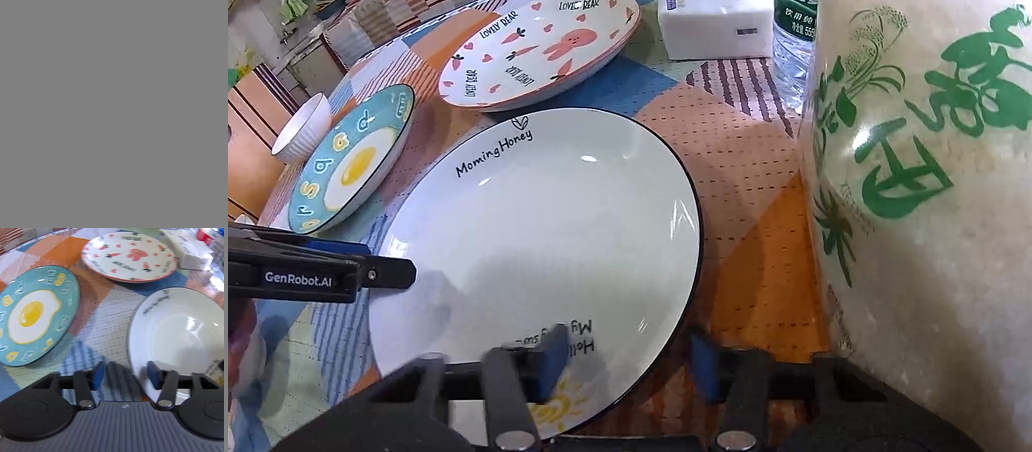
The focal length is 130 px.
* **distance the white plate @ 184,337 to the surface at 198,365 (inches):** 2.0
* **the white plate @ 184,337 depth from viewpoint (inches):** 7.3
* **distance from camera to the surface at 217,336 (inches):** 6.9
* **the surface at 198,365 distance to camera (inches):** 6.6
